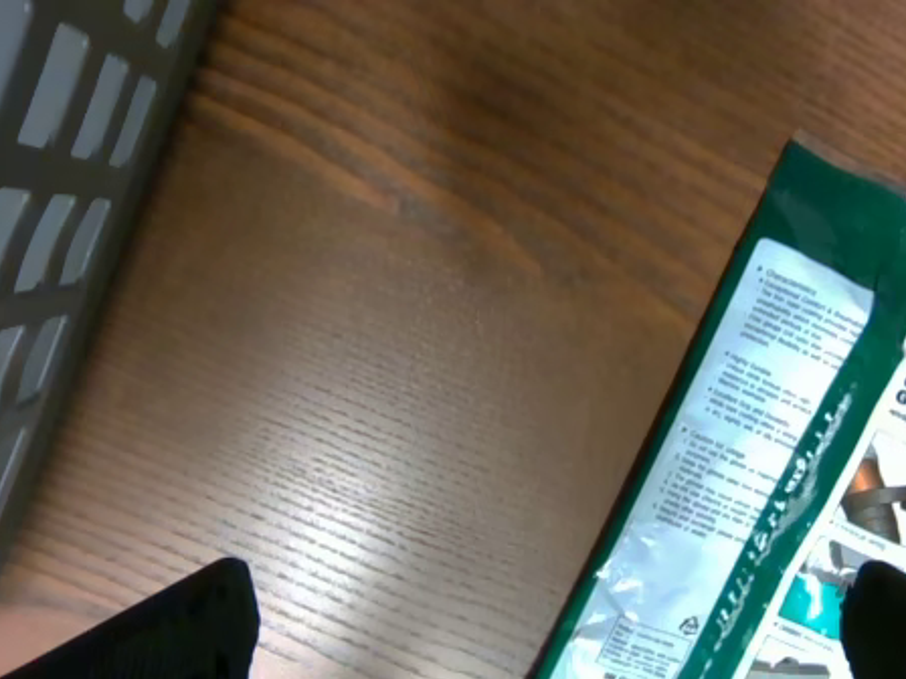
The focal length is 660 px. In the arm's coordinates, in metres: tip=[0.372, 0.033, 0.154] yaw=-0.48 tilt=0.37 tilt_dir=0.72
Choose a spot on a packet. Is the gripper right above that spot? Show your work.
Packet: pixel (874, 336)
Spot straight below the gripper: (483, 406)
Gap right in the picture ≈ 0.153 m
Gap up in the picture ≈ 0.029 m
Picture right, in the arm's axes = (cos(yaw), sin(yaw)) = (cos(-0.48), sin(-0.48)) = (0.887, -0.462)
Picture up, in the arm's axes = (-sin(yaw), cos(yaw)) = (0.462, 0.887)
Move = gap right * picture right + gap up * picture up = 0.153 * (0.887, -0.462) + 0.029 * (0.462, 0.887) = (0.149, -0.045) m
Target = tip + move = (0.372, 0.033) + (0.149, -0.045) = (0.521, -0.012) m
Distance to move = sqrt(0.149^2 + (-0.045)^2) = 0.156 m
Lined up (within 0.02 m)? 0.156 >= 0.02, so no
